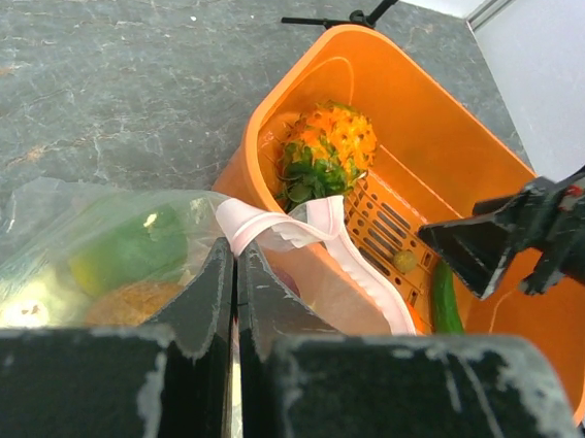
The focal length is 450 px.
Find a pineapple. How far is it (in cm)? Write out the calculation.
Location: (330, 141)
Endpoints: (281, 165), (373, 135)
Span in the image = √((373 − 281)² + (165 − 135)²) = 97 px
Physical span ≈ 10.3 cm
Distance = focal length × physical span / span in the image = 450 × 10.3 / 97 = 47.8 cm
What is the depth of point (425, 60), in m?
0.80
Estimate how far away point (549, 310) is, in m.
0.46
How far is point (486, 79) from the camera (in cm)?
86.7
